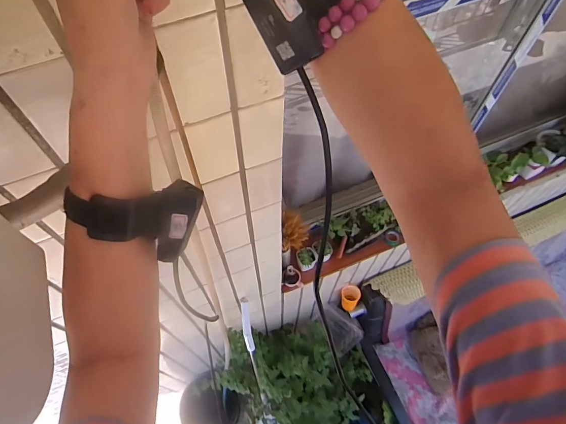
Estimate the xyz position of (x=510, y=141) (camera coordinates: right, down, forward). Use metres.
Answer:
(0.898, -0.281, 1.493)

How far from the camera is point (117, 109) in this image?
0.251 meters

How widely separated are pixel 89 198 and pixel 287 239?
0.832 m

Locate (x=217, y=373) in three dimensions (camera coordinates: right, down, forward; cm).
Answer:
(-27.7, 66.8, 147.5)

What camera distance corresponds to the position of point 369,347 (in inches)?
63.67

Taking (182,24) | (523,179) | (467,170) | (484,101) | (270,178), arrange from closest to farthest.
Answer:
1. (467,170)
2. (182,24)
3. (270,178)
4. (484,101)
5. (523,179)

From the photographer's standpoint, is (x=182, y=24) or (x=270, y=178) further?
(x=270, y=178)

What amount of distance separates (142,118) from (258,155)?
374 millimetres

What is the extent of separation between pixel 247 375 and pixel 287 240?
0.795 meters

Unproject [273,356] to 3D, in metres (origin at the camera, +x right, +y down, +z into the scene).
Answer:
(-0.046, 0.622, 1.550)

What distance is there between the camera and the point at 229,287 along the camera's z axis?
1.118 meters

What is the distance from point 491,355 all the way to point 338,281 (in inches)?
54.50

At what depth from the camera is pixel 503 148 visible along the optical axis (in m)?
1.485

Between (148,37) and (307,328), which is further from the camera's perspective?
(307,328)

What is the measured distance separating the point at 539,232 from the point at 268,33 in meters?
1.981

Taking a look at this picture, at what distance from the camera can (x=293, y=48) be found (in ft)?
0.781

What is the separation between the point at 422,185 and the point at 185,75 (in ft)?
1.084

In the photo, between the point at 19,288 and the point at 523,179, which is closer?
the point at 19,288

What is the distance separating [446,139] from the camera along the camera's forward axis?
251mm

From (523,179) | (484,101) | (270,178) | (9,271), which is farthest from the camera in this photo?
(523,179)

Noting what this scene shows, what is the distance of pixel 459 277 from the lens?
25.0 centimetres

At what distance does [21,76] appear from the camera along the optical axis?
36.4 centimetres

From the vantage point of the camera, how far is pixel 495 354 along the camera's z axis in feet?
0.742
